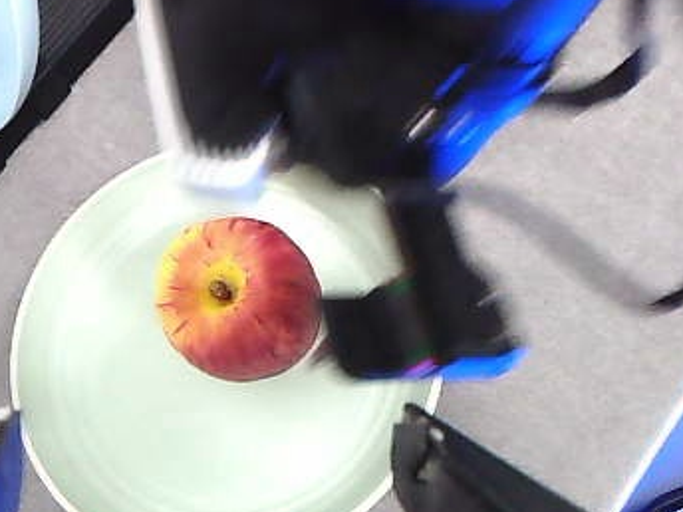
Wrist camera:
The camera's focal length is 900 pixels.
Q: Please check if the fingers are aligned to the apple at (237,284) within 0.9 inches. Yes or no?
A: no
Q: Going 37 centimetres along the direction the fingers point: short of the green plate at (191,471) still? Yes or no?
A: no
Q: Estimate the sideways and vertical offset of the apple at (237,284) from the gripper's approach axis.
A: 1.0 centimetres to the right / 5.0 centimetres down.
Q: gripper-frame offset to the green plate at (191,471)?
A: 0.8 centimetres to the left / 16.3 centimetres down / 23.4 centimetres forward.
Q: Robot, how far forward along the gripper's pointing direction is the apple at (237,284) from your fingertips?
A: Roughly 18.2 centimetres.
